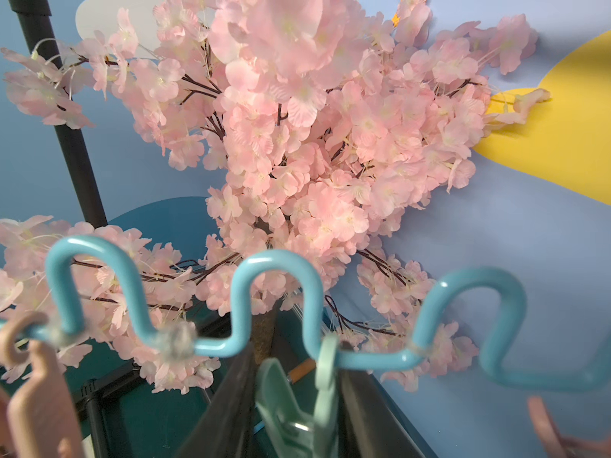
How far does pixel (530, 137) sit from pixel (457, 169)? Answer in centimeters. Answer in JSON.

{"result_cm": 9.1}

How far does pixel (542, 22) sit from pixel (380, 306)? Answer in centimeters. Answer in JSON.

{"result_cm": 31.4}

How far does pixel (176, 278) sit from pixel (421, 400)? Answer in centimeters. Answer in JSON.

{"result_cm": 42.2}

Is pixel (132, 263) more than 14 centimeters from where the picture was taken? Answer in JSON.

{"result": false}

